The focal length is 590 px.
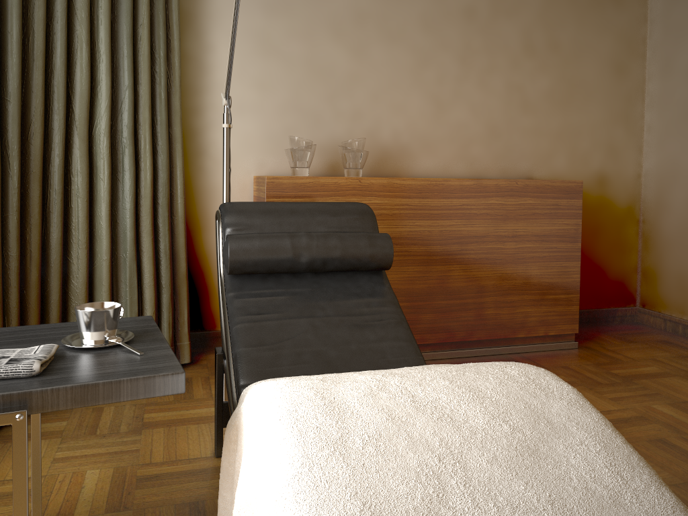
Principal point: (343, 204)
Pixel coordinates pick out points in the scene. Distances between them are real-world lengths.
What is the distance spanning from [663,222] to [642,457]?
3018mm

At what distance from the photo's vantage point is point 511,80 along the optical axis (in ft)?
11.4

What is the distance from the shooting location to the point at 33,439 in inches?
58.1

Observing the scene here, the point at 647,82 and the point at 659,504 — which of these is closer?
the point at 659,504

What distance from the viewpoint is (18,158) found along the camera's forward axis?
6.86 ft

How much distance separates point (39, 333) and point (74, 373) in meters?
0.34

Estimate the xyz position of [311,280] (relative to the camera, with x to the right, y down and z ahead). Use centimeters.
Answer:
(-11, 26, 199)

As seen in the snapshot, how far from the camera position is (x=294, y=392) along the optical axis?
1044mm

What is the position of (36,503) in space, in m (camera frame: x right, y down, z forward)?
(-0.77, 0.75, 1.48)

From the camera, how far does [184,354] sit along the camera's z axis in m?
2.75

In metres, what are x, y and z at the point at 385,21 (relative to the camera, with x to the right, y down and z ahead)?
(0.23, -1.00, 3.24)

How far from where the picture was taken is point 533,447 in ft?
3.12

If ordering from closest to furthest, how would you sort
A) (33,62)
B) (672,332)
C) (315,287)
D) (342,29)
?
(315,287) → (33,62) → (342,29) → (672,332)

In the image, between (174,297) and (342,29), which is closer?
(174,297)

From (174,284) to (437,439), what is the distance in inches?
79.6

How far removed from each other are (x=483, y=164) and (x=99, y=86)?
6.86 ft

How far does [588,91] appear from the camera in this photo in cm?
362

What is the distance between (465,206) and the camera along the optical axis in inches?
115

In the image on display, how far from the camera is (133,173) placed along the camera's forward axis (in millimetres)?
2509

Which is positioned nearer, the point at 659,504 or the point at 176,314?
the point at 659,504

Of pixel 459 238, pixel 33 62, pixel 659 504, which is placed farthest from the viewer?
pixel 459 238

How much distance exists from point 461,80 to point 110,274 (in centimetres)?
213

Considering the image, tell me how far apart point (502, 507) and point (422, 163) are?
2.60m
